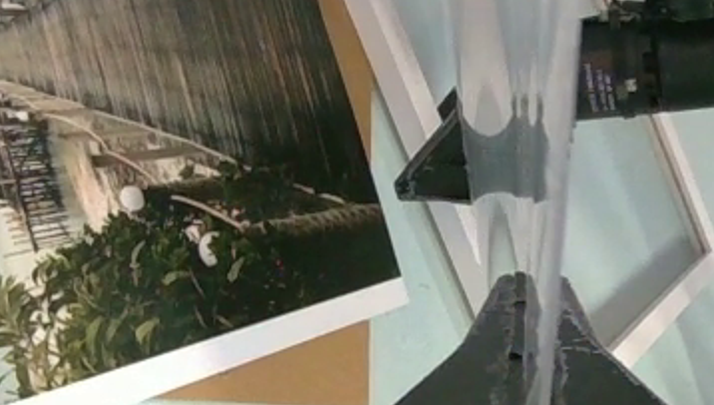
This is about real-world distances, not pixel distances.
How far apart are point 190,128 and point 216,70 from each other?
3.8 centimetres

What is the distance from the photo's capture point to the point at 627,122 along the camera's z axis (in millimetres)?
751

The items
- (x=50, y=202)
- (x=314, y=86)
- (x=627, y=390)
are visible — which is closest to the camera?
(x=627, y=390)

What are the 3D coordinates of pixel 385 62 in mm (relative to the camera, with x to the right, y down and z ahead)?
(20, -89, 556)

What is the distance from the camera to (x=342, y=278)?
492 mm

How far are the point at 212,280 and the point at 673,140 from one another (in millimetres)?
515

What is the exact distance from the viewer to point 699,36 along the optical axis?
419 millimetres

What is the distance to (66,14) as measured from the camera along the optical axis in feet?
1.405

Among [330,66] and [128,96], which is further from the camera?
[330,66]

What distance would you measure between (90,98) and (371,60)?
185mm

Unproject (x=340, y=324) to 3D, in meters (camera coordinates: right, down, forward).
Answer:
(-0.007, 0.066, 0.484)

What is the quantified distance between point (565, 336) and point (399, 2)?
0.504 m

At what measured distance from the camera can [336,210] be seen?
1.644 feet

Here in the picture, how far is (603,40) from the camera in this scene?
0.443m

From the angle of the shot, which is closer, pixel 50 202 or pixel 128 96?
pixel 50 202

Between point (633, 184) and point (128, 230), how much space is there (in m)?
0.465

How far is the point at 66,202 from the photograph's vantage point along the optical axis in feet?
1.338

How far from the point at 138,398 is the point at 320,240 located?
13.0 centimetres

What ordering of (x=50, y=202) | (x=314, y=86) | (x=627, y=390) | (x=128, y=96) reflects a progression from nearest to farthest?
(x=627, y=390) → (x=50, y=202) → (x=128, y=96) → (x=314, y=86)

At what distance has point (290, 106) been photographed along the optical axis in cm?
49.9

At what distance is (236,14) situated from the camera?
492mm

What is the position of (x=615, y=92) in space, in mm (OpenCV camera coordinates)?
(138, -59, 445)

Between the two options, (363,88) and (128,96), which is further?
(363,88)
